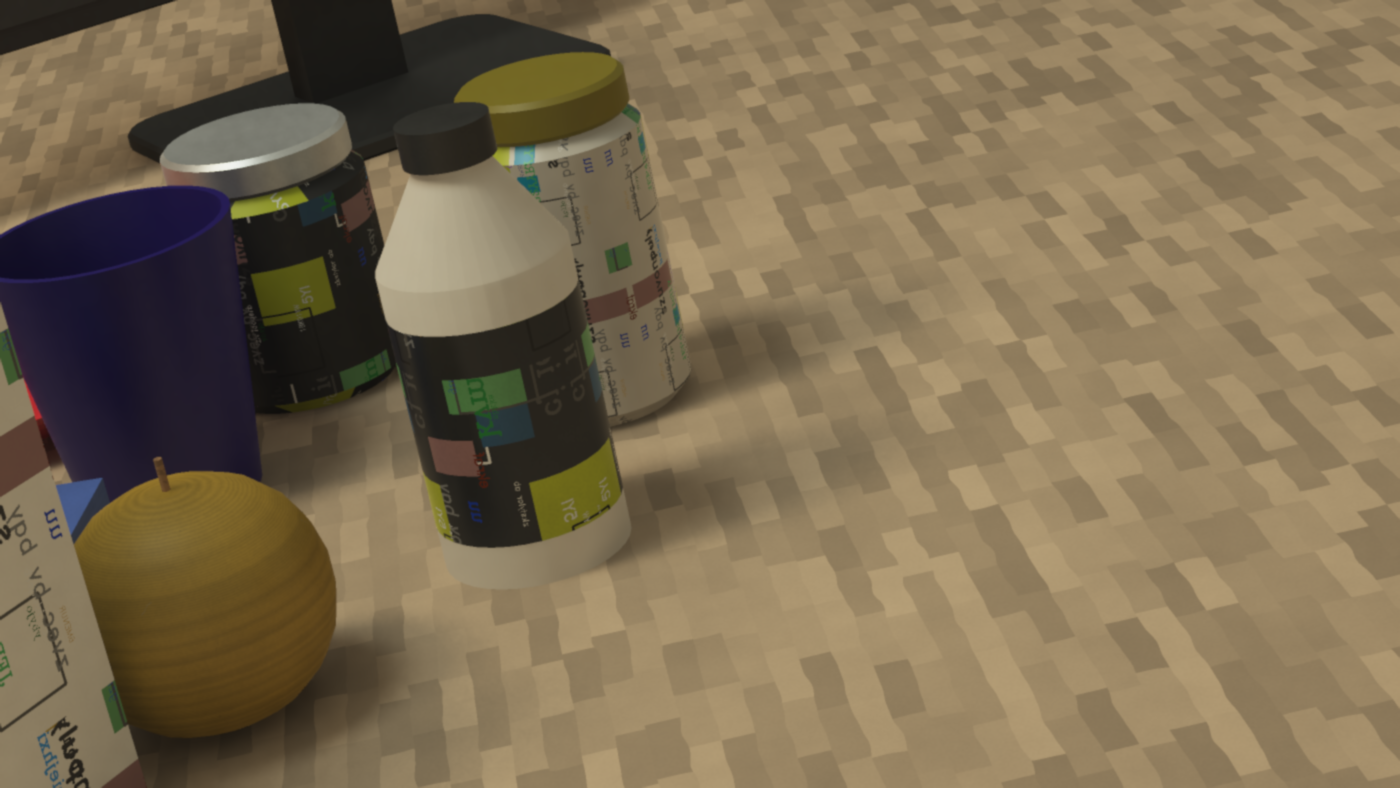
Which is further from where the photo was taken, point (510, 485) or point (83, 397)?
point (83, 397)

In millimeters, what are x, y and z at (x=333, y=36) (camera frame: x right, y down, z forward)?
(-188, -183, 1419)

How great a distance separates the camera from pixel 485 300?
84.1 centimetres

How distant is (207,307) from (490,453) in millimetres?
145

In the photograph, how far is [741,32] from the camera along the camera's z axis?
143.6 centimetres

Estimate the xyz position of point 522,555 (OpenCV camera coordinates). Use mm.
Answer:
(-56, 51, 874)

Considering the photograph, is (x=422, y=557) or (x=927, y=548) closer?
(x=927, y=548)

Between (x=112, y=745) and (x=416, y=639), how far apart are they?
0.374 feet

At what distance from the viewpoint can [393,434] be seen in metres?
1.02

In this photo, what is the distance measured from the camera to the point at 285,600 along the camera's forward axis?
2.608ft

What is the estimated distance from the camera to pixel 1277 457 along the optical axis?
0.86m

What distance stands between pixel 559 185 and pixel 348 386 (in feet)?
0.50

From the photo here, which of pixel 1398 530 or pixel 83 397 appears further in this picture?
pixel 83 397

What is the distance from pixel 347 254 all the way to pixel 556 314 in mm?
206

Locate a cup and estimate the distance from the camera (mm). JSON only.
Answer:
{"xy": [134, 334], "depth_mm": 935}

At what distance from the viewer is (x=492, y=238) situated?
33.17 inches

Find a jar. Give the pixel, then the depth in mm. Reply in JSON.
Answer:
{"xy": [297, 249], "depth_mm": 1026}

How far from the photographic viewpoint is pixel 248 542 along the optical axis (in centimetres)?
79.3

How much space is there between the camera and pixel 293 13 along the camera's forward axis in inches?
55.29
